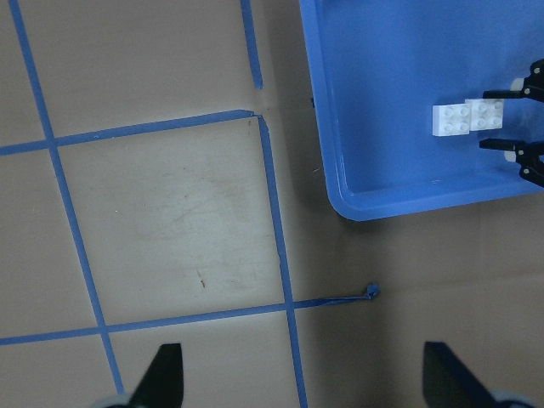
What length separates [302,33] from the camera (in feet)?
1.354

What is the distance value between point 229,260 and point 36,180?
24.2cm

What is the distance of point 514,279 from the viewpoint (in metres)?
0.480

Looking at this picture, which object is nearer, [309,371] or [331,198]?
[331,198]

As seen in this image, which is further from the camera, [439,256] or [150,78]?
[439,256]

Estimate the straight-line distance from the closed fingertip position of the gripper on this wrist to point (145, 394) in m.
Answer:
0.069

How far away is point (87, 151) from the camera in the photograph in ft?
1.463

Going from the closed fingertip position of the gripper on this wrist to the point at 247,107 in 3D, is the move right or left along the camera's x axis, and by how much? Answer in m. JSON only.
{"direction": "left", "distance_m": 0.041}

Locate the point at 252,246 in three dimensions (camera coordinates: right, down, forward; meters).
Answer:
(-0.026, 0.048, 0.472)

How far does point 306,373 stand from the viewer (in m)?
0.515

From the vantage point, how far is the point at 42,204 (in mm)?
462

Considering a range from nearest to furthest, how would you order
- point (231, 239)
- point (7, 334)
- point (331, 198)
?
1. point (331, 198)
2. point (231, 239)
3. point (7, 334)

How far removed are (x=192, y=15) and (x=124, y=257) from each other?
0.285 metres

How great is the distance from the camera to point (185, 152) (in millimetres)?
445

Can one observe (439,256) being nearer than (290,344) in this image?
Yes

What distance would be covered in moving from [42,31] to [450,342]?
1.958ft

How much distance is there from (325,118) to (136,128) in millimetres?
209

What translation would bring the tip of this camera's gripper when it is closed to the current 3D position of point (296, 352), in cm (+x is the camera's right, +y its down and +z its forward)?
(1.6, 13.1, 34.7)

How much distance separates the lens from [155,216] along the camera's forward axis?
46.4 centimetres

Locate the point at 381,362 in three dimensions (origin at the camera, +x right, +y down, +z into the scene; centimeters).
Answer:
(13.8, 20.3, 51.0)

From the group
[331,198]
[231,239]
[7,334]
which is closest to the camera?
[331,198]

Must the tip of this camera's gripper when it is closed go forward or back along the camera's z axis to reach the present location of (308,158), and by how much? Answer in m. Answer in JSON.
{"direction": "forward", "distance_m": 0.285}

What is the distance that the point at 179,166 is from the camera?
1.474 ft

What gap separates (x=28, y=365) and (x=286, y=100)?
0.477 m

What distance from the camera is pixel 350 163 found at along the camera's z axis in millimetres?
446

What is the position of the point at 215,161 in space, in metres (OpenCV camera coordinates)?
(-0.067, -0.050, 0.448)

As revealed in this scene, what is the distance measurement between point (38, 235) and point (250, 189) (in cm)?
26.1
